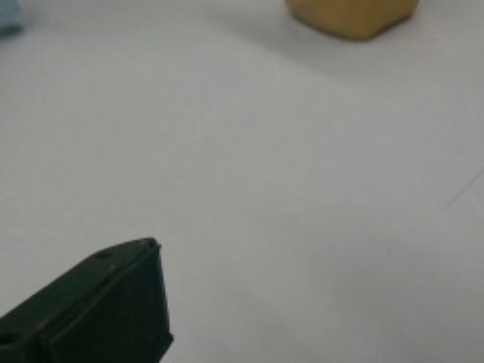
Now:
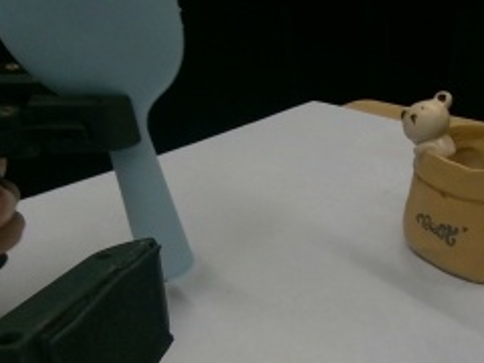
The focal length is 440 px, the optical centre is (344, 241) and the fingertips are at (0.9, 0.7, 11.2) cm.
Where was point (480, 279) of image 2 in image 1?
[356, 34]
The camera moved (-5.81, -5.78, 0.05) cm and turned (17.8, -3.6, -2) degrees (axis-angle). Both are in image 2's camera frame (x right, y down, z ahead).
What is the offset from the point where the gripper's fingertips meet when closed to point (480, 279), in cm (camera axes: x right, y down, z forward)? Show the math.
Same point in image 1: (356, 34)
Lens distortion: small
With the camera's turn undone = (356, 34) rotated by (-17.8, 3.6, 2) degrees = (386, 184)
Disparity in y = 184 - 279 = -95 px
Pixels from centre = 184 - 241 = -57 px
Depth = (focal length * move down - pixels from centre * move ahead) / disparity = (440 * (-5.78) - (-57) * 0.05) / (-95) = (-2543.2 - (-2.85)) / (-95) = -2540.35 / (-95) = 26.7 cm
Right of the camera = (x - centre x) * depth / focal length = (480 - 344) * 26.7 / 440 = 8.3 cm
Down from the camera = (y - centre y) * depth / focal length = (279 - 241) * 26.7 / 440 = 2.3 cm
Offset = (right, down, depth) - fingertips = (8.3, 2.3, 26.7) - (0.9, 0.7, 11.2) = (7.4, 1.6, 15.5) cm
Between the fingers? no
